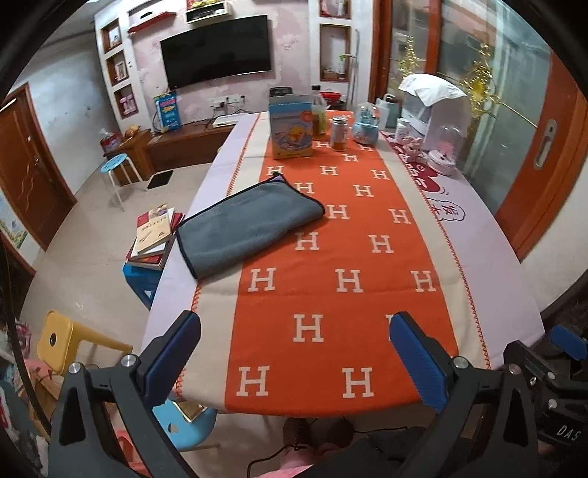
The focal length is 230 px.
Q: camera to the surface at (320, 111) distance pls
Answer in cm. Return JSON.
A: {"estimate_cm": 65.8}
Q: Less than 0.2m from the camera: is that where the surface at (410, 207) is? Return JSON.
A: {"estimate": false}
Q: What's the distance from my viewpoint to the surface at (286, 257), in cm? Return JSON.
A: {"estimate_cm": 42.2}
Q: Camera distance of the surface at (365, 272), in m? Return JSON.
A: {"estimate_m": 0.395}
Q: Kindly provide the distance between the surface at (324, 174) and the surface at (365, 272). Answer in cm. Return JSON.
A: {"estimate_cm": 32.2}
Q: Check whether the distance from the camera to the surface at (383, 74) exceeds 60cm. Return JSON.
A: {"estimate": true}
